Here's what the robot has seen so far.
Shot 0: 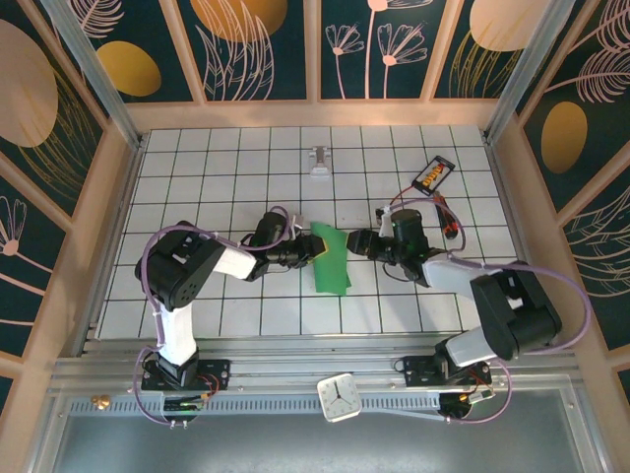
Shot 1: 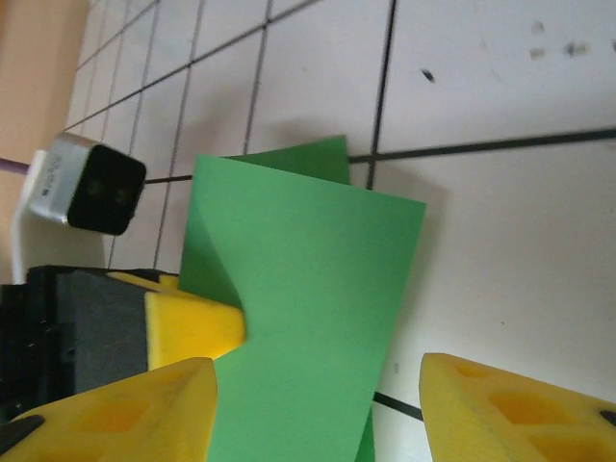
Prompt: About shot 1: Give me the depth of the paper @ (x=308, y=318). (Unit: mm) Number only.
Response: 148

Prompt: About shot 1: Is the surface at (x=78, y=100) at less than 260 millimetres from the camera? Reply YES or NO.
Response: NO.

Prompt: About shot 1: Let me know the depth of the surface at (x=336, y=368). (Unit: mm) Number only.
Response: 144

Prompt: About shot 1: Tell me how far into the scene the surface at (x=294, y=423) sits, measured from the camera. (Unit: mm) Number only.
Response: 149

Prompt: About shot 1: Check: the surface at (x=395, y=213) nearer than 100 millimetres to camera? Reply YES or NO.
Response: NO.

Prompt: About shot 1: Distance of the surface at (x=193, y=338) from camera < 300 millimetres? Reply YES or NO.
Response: YES.

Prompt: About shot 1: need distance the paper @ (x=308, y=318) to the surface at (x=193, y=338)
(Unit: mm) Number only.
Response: 44

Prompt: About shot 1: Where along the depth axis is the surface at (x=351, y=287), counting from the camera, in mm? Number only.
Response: 143

